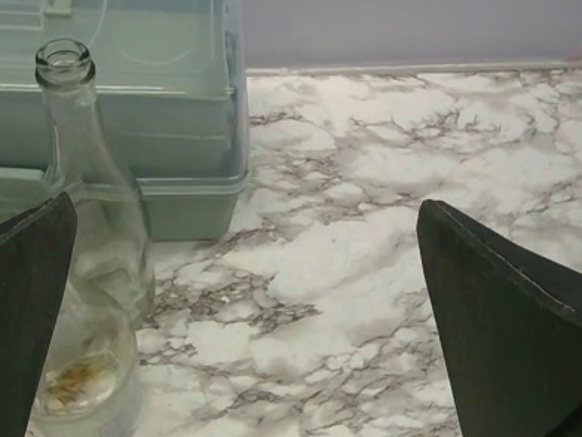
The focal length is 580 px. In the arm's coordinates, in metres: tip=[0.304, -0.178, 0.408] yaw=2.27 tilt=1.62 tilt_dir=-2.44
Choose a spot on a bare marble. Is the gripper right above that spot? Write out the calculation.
Bare marble: pixel (294, 373)
Where the gripper would land: below the image
Gap right in the image ≈ 0.079 m
Gap up in the image ≈ 0.110 m
Image right, in the arm's axes = (cos(yaw), sin(yaw)) = (cos(2.27), sin(2.27)) = (-0.644, 0.765)
Image up, in the arm's axes = (-sin(yaw), cos(yaw)) = (-0.765, -0.644)
Move = gap right × image right + gap up × image up = 0.079 × (-0.644, 0.765) + 0.110 × (-0.765, -0.644) = (-0.135, -0.010) m
Target = tip + move = (0.304, -0.178) + (-0.135, -0.010) = (0.169, -0.188) m
Length of the move = √((-0.135)² + (-0.010)²) = 0.135 m
Lined up (within 0.02 m)? 0.135 ≥ 0.02, so no
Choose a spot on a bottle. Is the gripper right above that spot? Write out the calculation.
Bottle: pixel (110, 266)
Where the gripper would land: below the image
Gap right in the image ≈ -0.079 m
Gap up in the image ≈ 0.141 m
Image right, in the arm's axes = (cos(yaw), sin(yaw)) = (cos(2.27), sin(2.27)) = (-0.644, 0.765)
Image up, in the arm's axes = (-sin(yaw), cos(yaw)) = (-0.765, -0.644)
Move = gap right × image right + gap up × image up = -0.079 × (-0.644, 0.765) + 0.141 × (-0.765, -0.644) = (-0.057, -0.151) m
Target = tip + move = (0.304, -0.178) + (-0.057, -0.151) = (0.247, -0.329) m
Length of the move = √((-0.057)² + (-0.151)²) = 0.161 m
Lined up (within 0.02 m)? 0.161 ≥ 0.02, so no
